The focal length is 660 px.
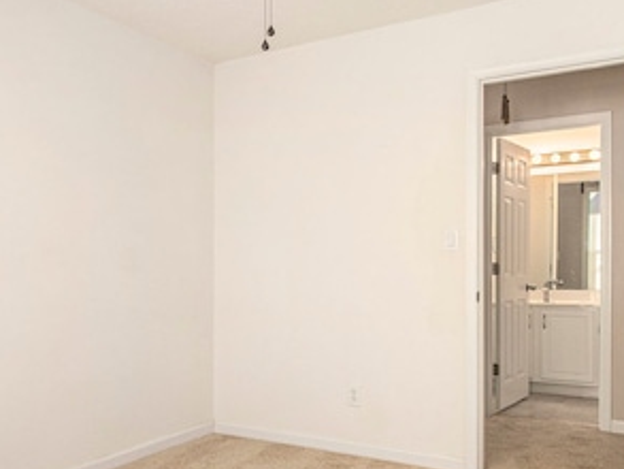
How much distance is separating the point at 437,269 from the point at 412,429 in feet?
3.01

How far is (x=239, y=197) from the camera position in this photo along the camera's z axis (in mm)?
4430

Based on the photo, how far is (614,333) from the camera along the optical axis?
471 centimetres

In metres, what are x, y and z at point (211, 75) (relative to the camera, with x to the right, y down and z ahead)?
(-0.70, -1.06, 4.55)

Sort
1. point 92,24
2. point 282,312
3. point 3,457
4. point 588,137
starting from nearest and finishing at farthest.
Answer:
point 3,457 < point 92,24 < point 282,312 < point 588,137

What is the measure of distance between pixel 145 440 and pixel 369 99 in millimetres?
2408

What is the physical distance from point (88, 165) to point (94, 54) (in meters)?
0.60

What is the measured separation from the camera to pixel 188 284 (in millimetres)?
4218

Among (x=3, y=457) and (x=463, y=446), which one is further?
(x=463, y=446)

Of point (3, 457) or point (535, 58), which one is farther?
point (535, 58)

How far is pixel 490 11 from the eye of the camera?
12.3 feet

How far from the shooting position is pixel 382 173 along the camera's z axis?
399 centimetres

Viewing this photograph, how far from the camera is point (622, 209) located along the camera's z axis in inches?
187

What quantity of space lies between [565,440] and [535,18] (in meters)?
2.59

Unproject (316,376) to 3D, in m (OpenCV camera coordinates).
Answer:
(0.01, 0.89, 4.10)

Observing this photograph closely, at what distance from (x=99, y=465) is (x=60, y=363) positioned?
2.05 feet

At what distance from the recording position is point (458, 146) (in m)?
3.79

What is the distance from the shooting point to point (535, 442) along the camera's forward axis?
4.35m

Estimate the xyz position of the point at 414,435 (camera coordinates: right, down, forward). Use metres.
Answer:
(0.57, 1.15, 3.78)

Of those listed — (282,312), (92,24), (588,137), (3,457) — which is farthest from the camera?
(588,137)

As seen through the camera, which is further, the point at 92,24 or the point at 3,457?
the point at 92,24

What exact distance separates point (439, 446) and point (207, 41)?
9.00 feet

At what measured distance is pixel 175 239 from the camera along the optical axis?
13.5ft
